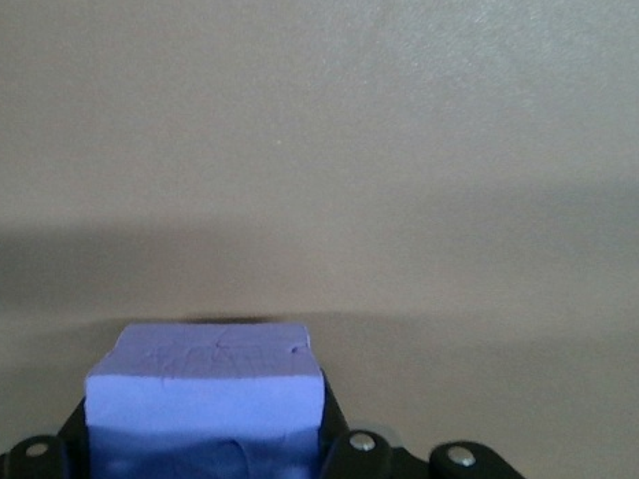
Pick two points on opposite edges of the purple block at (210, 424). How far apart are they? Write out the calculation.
Physical size ~ 5.2 cm
Edge pixels: (87, 424), (320, 424)
Apparent size = 320 - 87 = 233 px
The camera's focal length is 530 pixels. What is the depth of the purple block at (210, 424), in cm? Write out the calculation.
Depth = focal length * physical size / apparent size = 530 * 5.2 / 233 = 11.8 cm
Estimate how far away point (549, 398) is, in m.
0.201
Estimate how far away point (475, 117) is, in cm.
19.0
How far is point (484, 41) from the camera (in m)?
0.185
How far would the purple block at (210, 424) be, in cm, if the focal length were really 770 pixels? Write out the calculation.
Depth = focal length * physical size / apparent size = 770 * 5.2 / 233 = 17.2 cm
